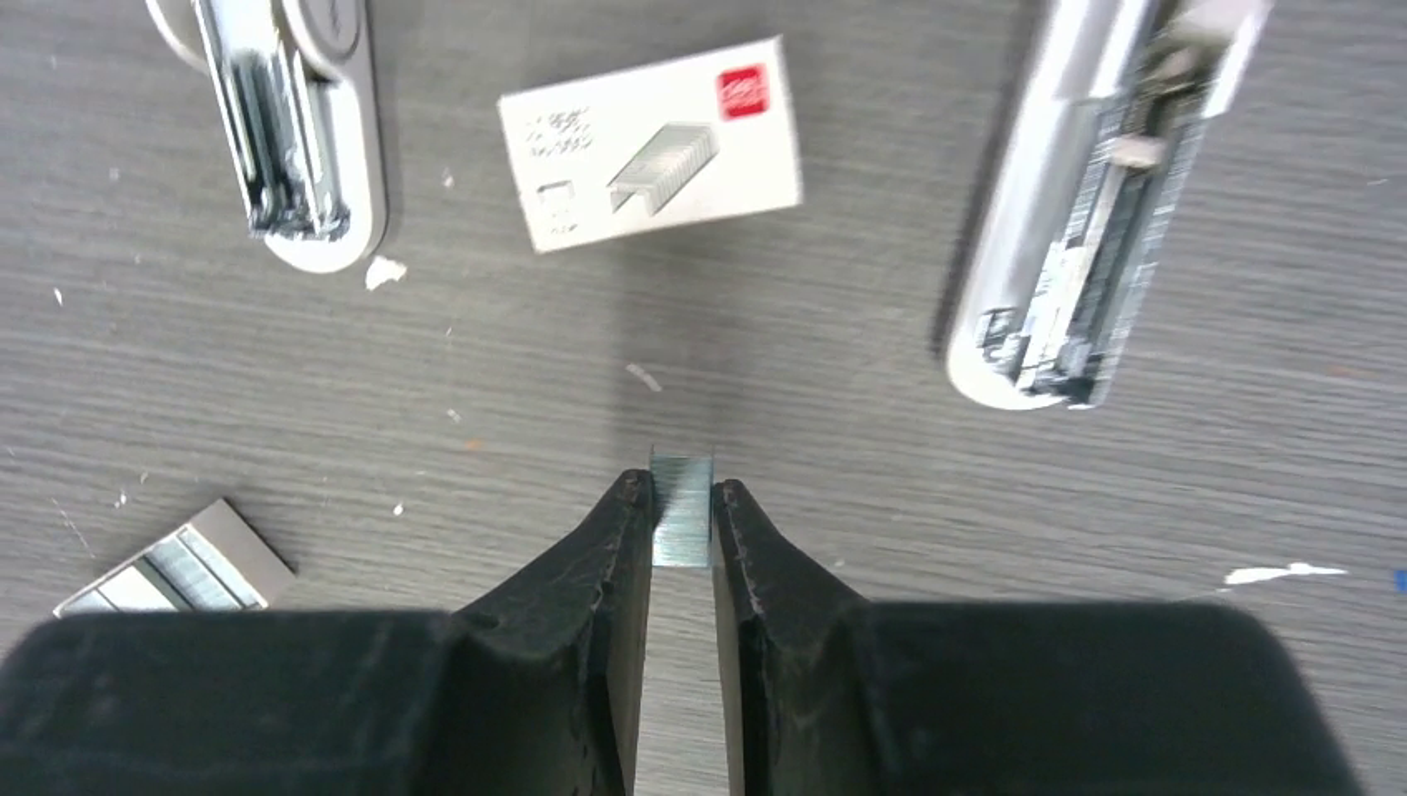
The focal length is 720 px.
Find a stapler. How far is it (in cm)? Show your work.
Pixel: (1062, 216)
Endpoints: (996, 151), (1170, 220)
Apparent span = √((1170 - 996)² + (220 - 151)²) = 187 px
Actual span ≈ 3.5 cm
Distance = focal length · actual span / apparent span = 720 · 3.5 / 187 = 13.5 cm
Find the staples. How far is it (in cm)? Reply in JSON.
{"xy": [681, 473], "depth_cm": 14.6}
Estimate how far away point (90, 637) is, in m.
0.033
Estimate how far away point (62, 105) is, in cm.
15.6
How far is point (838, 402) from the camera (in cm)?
17.0
